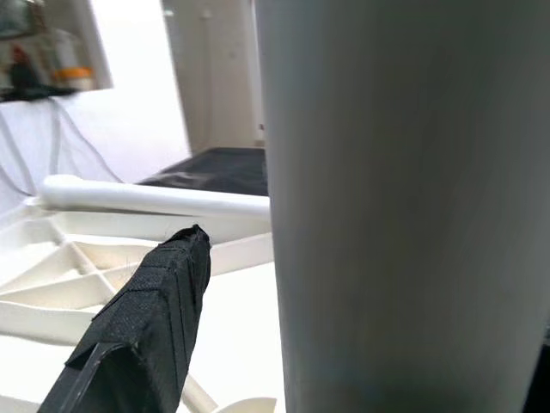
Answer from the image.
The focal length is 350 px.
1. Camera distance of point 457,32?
Roughly 1.5 inches
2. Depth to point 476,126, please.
Roughly 1.6 inches
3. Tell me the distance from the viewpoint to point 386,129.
Roughly 1.7 inches
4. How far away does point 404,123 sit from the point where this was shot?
Roughly 1.6 inches
